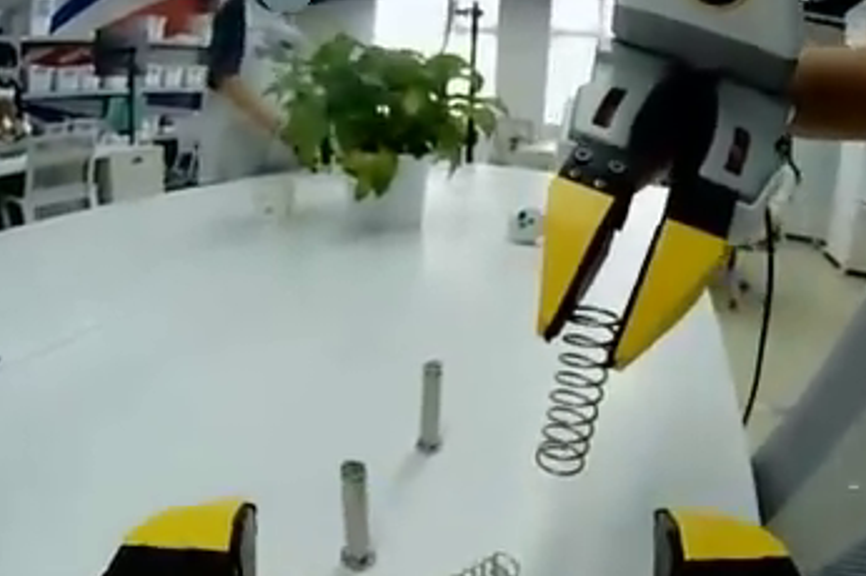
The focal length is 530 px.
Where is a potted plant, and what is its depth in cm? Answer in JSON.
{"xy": [379, 121], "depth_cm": 80.4}
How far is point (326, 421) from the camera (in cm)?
33.4
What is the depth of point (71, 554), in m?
0.178
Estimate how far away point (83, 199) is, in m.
2.367
